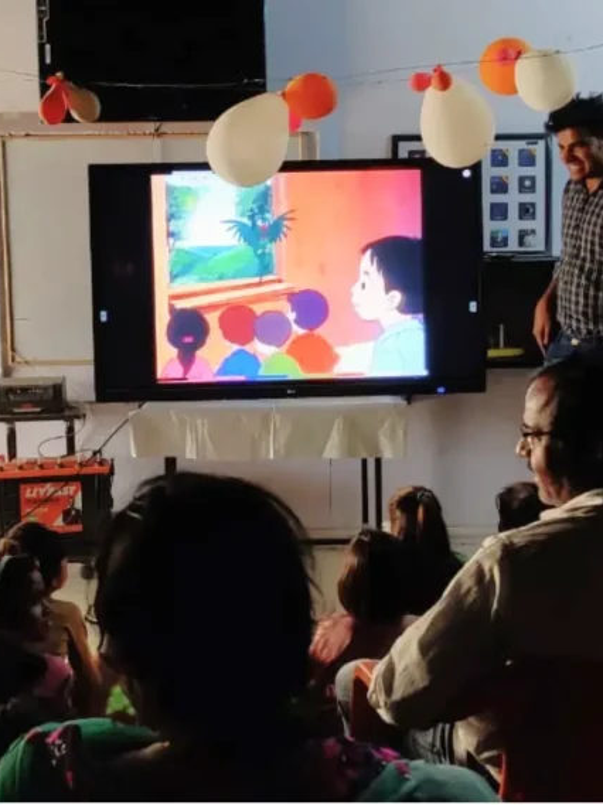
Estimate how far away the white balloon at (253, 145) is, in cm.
339.1
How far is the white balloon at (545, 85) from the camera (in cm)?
341.2
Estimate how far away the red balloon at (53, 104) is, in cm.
409.0
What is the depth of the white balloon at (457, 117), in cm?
343.2
